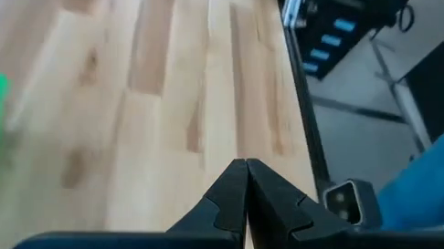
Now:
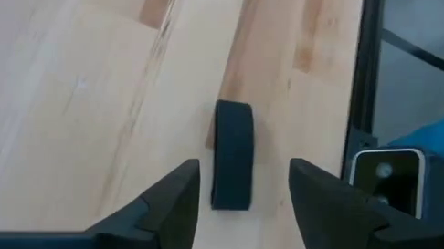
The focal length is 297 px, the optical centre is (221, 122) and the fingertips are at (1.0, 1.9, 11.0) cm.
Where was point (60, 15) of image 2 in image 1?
[150, 157]
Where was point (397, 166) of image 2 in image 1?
[346, 194]
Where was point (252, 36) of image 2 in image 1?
[246, 142]
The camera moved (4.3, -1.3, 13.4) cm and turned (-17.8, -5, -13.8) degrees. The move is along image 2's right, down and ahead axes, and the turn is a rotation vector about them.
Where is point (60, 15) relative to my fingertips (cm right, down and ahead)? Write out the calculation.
Match in image 1: (150, 157)
Lens distortion: small
Corrected for the turn = (150, 157) rotated by (17.8, 5, 13.8) degrees = (181, 50)
Shift in x = 181 - 60 = 121 px
Pixels from centre = 181 - 221 = -40 px
Depth = (focal length * move right - pixels from centre * move ahead) / shift = (297 * 4.3 - (-40) * 13.4) / 121 = (1277.1 - (-536)) / 121 = 1813.1 / 121 = 15.0 cm
Right of the camera = (x - centre x) * depth / focal length = (60 - 221) * 15.0 / 297 = -8.1 cm
Down from the camera = (y - centre y) * depth / focal length = (15 - 122) * 15.0 / 297 = -5.4 cm
Offset = (right, down, depth) - fingertips = (-8.1, -5.4, 15.0) - (1.0, 1.9, 11.0) = (-9.1, -7.3, 4.0) cm
If I closed now, would that point be between the fingertips? no
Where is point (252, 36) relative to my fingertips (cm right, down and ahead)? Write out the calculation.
Match in image 1: (246, 142)
Lens distortion: small
Corrected for the turn = (246, 142) rotated by (17.8, 5, 13.8) degrees = (279, 58)
Shift in x = 279 - 252 = 27 px
Pixels from centre = 279 - 221 = 58 px
Depth = (focal length * move right - pixels from centre * move ahead) / shift = (297 * 4.3 - 58 * 13.4) / 27 = (1277.1 - 777.2) / 27 = 499.9 / 27 = 18.5 cm
Right of the camera = (x - centre x) * depth / focal length = (252 - 221) * 18.5 / 297 = 1.9 cm
Down from the camera = (y - centre y) * depth / focal length = (36 - 122) * 18.5 / 297 = -5.4 cm
Offset = (right, down, depth) - fingertips = (1.9, -5.4, 18.5) - (1.0, 1.9, 11.0) = (0.9, -7.3, 7.5) cm
If I closed now, would that point be between the fingertips? no
